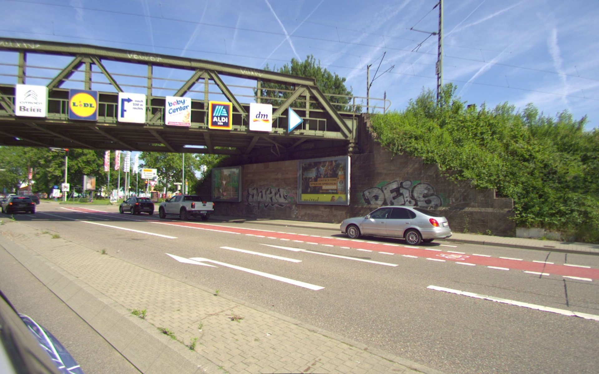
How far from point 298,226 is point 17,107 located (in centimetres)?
1508

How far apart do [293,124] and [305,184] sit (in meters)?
4.14

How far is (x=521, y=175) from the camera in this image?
14.1 m

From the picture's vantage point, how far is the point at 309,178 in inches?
789

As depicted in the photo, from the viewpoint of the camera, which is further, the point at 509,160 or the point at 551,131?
the point at 551,131

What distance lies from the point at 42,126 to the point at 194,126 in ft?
23.8

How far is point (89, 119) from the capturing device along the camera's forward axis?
1548 centimetres

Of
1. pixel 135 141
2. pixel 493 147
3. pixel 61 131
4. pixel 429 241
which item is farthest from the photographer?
pixel 135 141

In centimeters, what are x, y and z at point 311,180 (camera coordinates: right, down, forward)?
(105, -34, 1995)

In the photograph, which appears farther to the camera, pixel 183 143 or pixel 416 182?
pixel 183 143

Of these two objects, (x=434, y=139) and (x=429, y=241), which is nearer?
(x=429, y=241)

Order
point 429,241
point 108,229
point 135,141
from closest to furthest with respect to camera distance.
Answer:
point 429,241
point 108,229
point 135,141

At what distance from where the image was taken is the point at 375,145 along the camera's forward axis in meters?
17.3

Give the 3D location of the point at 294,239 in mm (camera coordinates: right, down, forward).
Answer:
(-32, 2149, 12851)

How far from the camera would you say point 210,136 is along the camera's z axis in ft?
62.8

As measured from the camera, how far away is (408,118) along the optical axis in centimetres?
1835

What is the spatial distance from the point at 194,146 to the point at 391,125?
46.6ft

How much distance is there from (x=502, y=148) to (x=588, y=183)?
3.76m

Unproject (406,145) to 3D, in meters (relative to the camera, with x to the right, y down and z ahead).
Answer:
(5.84, -2.07, 16.34)

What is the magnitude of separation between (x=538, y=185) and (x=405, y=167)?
18.2 feet

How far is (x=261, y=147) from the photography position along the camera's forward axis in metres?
24.5

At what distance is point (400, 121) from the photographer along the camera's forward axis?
1841cm

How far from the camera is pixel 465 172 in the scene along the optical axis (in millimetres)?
14602
